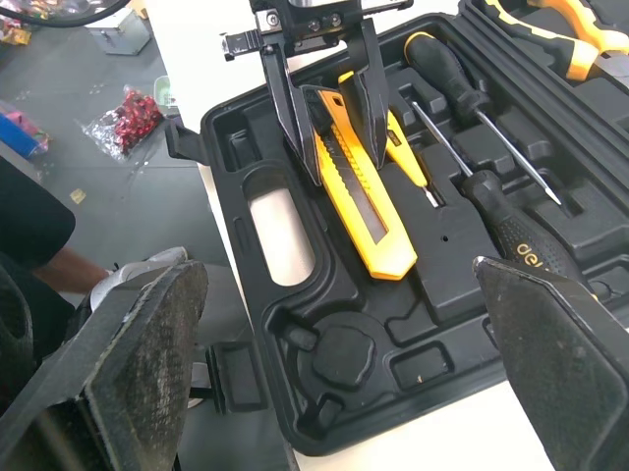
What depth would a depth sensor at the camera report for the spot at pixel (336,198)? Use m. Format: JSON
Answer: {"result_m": 0.205}
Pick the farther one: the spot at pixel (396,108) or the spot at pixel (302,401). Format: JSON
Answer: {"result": "spot at pixel (396,108)"}
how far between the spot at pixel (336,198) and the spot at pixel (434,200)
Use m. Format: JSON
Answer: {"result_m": 0.052}
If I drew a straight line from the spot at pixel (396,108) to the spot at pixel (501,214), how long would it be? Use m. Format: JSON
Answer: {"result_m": 0.097}
